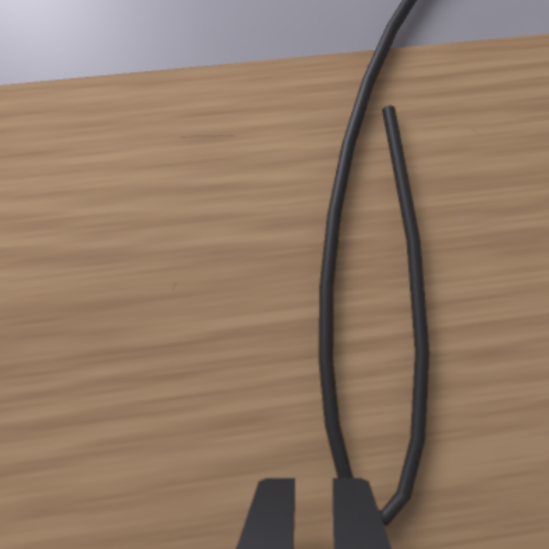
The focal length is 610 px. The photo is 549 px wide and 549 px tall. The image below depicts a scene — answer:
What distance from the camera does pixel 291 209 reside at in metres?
0.146

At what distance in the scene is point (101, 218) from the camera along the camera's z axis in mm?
146

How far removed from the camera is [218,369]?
0.134 meters

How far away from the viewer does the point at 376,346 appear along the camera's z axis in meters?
0.135

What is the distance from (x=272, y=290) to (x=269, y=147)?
0.037m

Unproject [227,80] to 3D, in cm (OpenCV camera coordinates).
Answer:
(-1.1, -4.9, 15.7)

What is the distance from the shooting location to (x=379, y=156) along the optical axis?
0.150 metres

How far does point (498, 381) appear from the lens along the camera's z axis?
0.131 metres

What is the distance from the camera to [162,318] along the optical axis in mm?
138

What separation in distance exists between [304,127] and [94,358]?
0.074 meters

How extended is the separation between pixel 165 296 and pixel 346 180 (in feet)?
0.165

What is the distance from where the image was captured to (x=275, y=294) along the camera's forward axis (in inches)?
5.48

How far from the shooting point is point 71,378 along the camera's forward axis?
5.30 inches

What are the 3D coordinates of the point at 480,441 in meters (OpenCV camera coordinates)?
(0.045, 0.036, 0.127)

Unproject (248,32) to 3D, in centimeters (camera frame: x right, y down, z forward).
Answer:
(-0.6, -6.3, 16.3)

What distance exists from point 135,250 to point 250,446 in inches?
2.06
